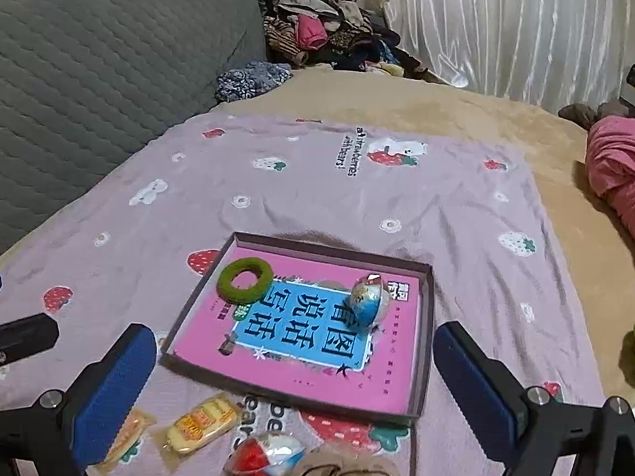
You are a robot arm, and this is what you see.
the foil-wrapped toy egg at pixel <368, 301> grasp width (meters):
0.049
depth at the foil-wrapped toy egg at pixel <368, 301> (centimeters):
38.6
